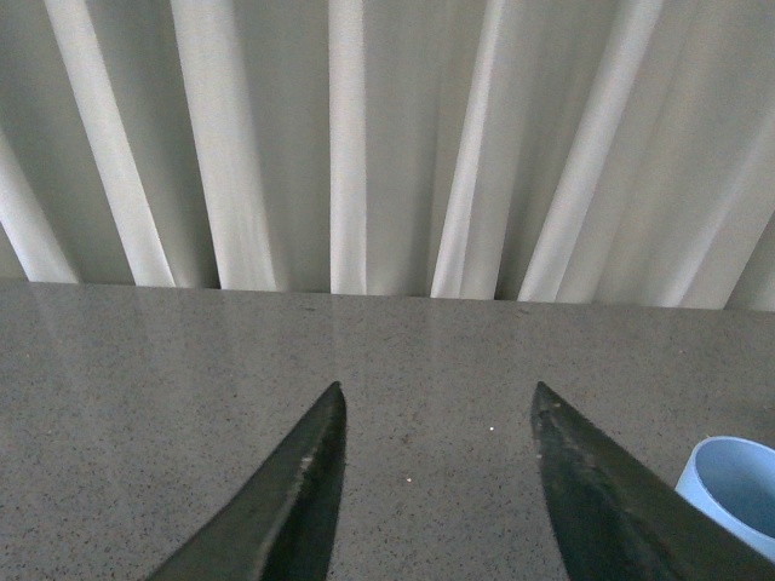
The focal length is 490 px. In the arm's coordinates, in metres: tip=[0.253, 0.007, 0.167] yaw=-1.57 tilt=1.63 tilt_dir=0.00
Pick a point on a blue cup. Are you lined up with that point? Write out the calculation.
Blue cup: pixel (728, 478)
Where the gripper would land if lowered straight down: below the picture
Offset right in the picture ≈ 0.228 m
Offset up in the picture ≈ 0.152 m
Picture right, in the arm's axes = (cos(yaw), sin(yaw)) = (cos(-1.57), sin(-1.57)) = (0.001, -1.000)
Picture up, in the arm's axes = (-sin(yaw), cos(yaw)) = (1.000, 0.001)
Move = offset right × picture right + offset up × picture up = 0.228 × (0.001, -1.000) + 0.152 × (1.000, 0.001) = (0.152, -0.228) m
New position = tip + move = (0.253, 0.007) + (0.152, -0.228) = (0.405, -0.221) m
Distance to move = √(0.152² + (-0.228)²) = 0.274 m
Lined up (within 0.02 m)? 0.274 ≥ 0.02, so no
